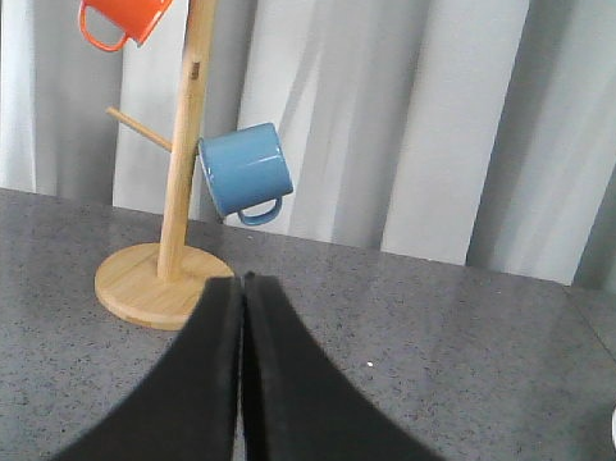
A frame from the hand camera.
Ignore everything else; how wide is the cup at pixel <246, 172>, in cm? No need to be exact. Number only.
7
